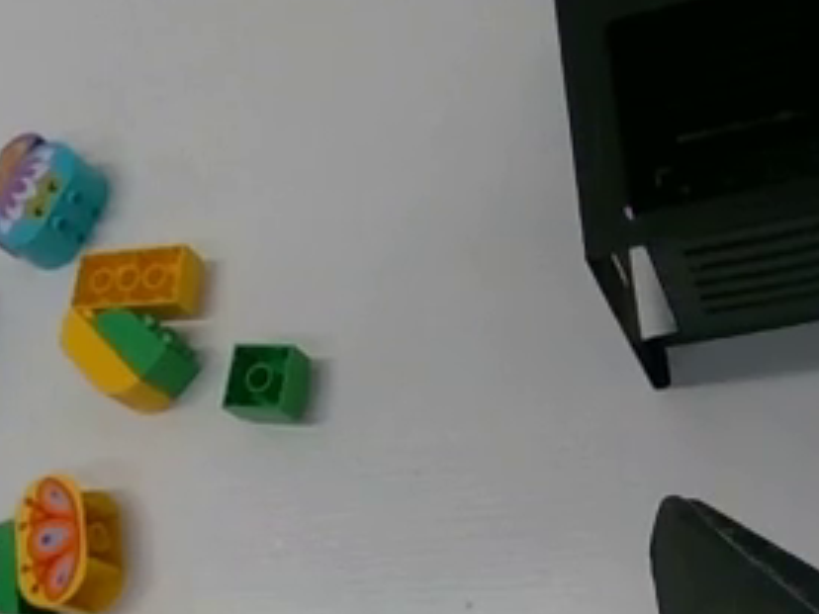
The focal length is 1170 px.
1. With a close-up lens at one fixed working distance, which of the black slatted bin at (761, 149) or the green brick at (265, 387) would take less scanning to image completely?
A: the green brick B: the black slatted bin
A
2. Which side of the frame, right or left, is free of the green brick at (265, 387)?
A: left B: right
B
